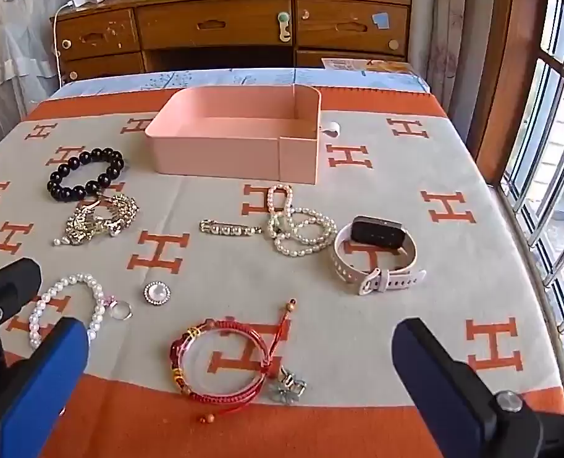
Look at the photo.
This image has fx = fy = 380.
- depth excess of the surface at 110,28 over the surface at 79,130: 541 mm
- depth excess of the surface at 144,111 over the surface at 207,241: 185 mm
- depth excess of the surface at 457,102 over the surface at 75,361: 897 mm
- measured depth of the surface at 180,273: 286 mm
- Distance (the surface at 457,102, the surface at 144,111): 897 mm
